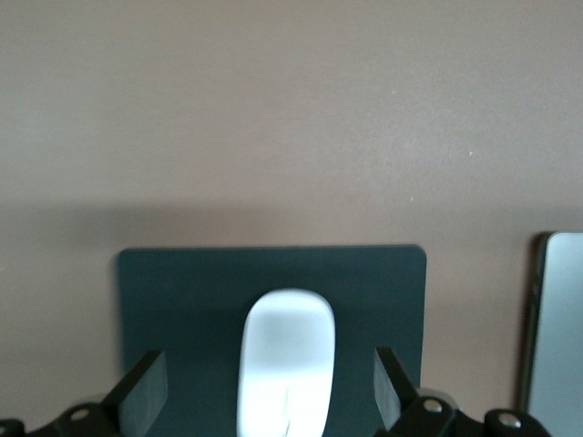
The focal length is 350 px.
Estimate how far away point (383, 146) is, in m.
0.229
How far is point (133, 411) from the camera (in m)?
0.120
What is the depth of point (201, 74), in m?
0.214
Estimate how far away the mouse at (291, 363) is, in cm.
23.8
